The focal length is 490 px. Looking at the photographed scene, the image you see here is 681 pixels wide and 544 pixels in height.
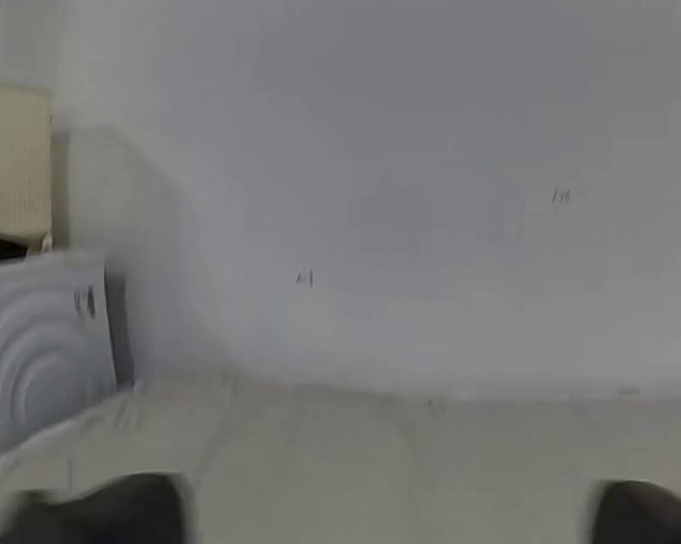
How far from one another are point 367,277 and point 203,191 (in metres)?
0.496

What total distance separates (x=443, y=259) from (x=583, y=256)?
339 millimetres

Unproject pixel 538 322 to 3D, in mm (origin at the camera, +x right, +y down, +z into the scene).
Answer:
(468, 124, 1102)

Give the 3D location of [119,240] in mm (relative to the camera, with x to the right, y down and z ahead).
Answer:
(-649, -89, 1357)

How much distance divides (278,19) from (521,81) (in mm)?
642

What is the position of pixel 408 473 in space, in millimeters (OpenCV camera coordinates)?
(110, 346, 789)

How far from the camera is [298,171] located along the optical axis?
120.3cm

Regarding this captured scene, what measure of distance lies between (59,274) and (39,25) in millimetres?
899

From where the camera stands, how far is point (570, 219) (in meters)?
1.061

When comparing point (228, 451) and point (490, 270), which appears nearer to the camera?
point (228, 451)

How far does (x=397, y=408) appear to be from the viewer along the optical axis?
110.1cm

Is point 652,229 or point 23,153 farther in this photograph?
point 23,153

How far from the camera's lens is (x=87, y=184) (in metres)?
1.366

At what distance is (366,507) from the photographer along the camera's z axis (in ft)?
2.264

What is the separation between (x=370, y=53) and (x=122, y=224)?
0.840 m

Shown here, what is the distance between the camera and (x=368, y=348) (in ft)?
3.963

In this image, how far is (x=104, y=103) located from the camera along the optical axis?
1330mm

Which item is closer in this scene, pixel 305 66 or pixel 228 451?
pixel 228 451

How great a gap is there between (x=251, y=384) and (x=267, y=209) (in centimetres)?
46.8

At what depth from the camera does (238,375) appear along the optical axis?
4.285 ft

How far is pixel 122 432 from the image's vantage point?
960mm
